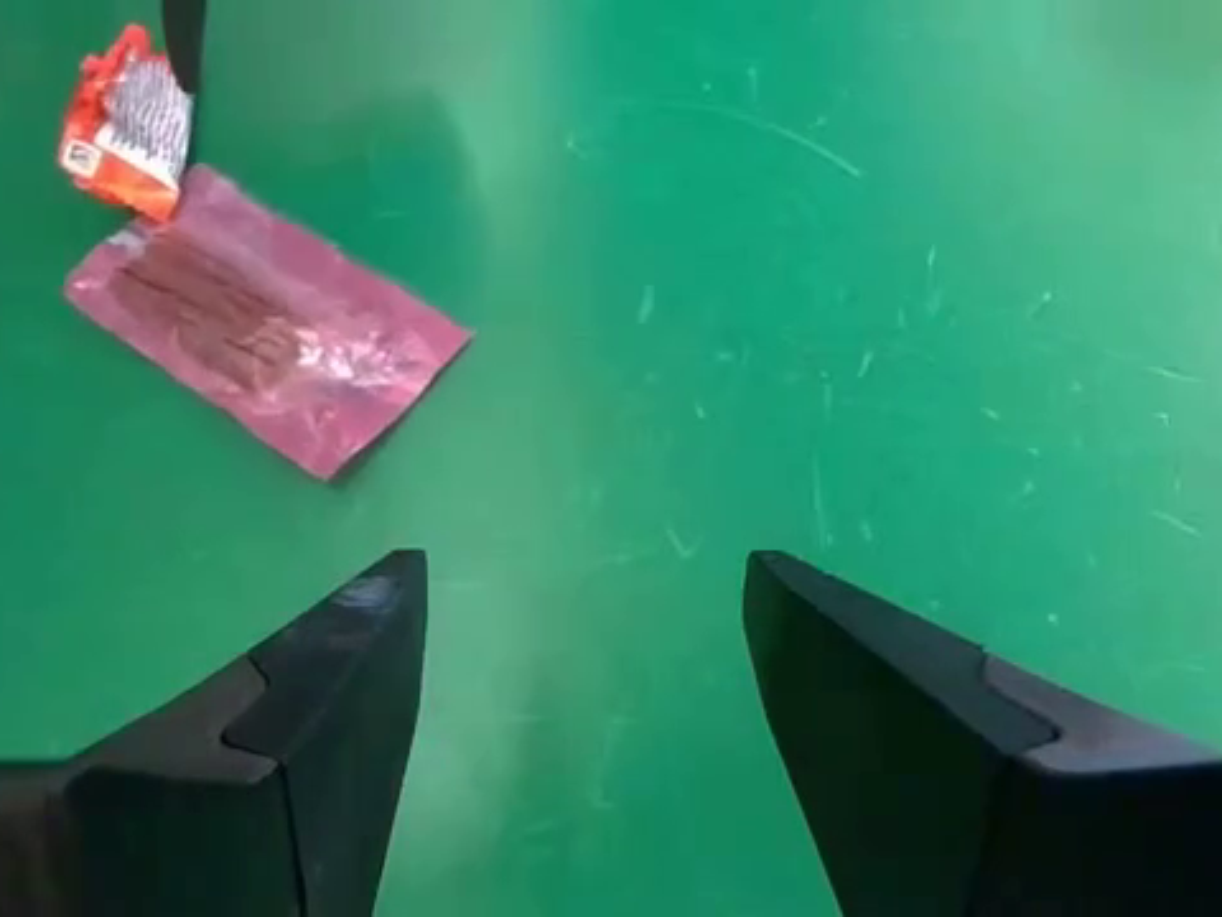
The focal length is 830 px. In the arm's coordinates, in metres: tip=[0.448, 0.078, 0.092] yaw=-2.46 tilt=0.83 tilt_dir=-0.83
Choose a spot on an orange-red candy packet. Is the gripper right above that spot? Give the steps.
Orange-red candy packet: pixel (128, 123)
Spot straight below the gripper: (607, 719)
Gap right in the image: about -0.135 m
Gap up in the image: about 0.166 m
Image right, in the arm's axes = (cos(yaw), sin(yaw)) = (cos(-2.46), sin(-2.46)) = (-0.777, -0.630)
Image up, in the arm's axes = (-sin(yaw), cos(yaw)) = (0.630, -0.777)
Move = gap right * image right + gap up * image up = -0.135 * (-0.777, -0.630) + 0.166 * (0.630, -0.777) = (0.209, -0.044) m
Target = tip + move = (0.448, 0.078) + (0.209, -0.044) = (0.657, 0.034) m
Length of the move = sqrt(0.209^2 + (-0.044)^2) = 0.214 m
Lined up (within 0.02 m)? 0.214 >= 0.02, so no
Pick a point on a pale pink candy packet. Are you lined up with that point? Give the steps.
Pale pink candy packet: pixel (281, 329)
Spot straight below the gripper: (607, 719)
Gap right in the image: about -0.087 m
Gap up in the image: about 0.105 m
Image right, in the arm's axes = (cos(yaw), sin(yaw)) = (cos(-2.46), sin(-2.46)) = (-0.777, -0.630)
Image up, in the arm's axes = (-sin(yaw), cos(yaw)) = (0.630, -0.777)
Move = gap right * image right + gap up * image up = -0.087 * (-0.777, -0.630) + 0.105 * (0.630, -0.777) = (0.134, -0.027) m
Target = tip + move = (0.448, 0.078) + (0.134, -0.027) = (0.582, 0.051) m
Length of the move = sqrt(0.134^2 + (-0.027)^2) = 0.137 m
Lined up (within 0.02 m)? 0.137 >= 0.02, so no
